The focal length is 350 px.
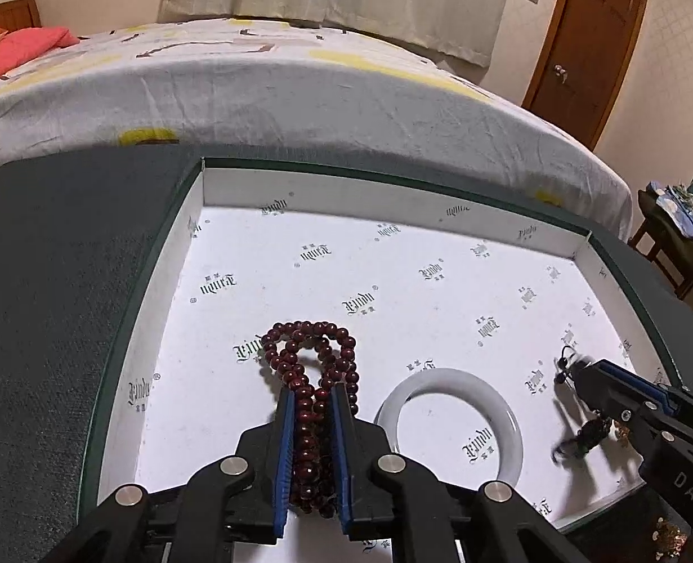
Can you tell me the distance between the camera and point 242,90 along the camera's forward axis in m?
0.338

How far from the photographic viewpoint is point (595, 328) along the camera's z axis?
21.7 centimetres

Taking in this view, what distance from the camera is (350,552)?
91 millimetres

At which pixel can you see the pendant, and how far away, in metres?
[590,434], 0.136 metres

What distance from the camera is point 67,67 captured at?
35.1cm

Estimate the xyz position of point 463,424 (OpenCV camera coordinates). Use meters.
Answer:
(0.054, 0.062, 0.139)

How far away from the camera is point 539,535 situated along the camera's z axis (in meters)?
0.045

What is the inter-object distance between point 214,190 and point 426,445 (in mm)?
188

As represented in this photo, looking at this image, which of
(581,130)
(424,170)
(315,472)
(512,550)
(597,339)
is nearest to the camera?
(512,550)

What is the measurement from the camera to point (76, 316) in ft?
0.442

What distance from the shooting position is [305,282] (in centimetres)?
17.9

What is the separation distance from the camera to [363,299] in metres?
0.179

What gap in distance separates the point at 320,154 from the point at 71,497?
0.386 metres

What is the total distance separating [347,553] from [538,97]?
2368 mm

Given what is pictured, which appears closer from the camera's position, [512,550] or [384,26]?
[512,550]

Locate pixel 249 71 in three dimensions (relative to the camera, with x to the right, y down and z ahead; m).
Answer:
(-0.103, -0.243, 0.330)

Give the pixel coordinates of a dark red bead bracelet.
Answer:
(308,354)

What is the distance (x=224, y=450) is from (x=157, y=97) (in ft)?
1.279

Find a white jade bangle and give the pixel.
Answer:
[448,428]

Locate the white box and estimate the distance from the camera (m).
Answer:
(421,200), 0.230 m

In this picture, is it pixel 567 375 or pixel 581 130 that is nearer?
pixel 567 375
